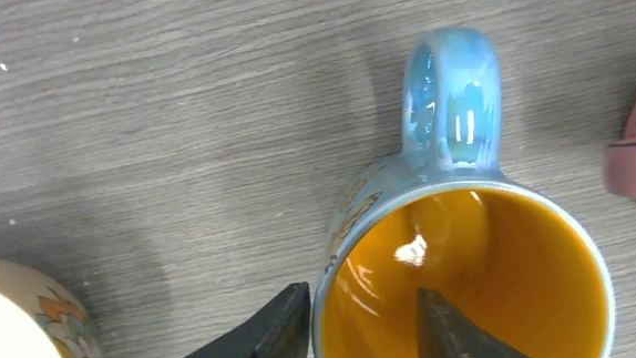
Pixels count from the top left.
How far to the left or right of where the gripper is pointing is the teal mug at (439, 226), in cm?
3.4 cm right, roughly.
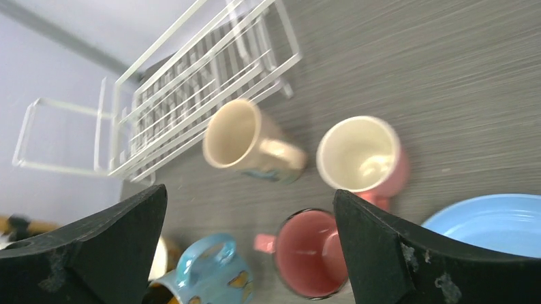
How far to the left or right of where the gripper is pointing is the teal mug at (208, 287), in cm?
4.9 cm left, roughly.
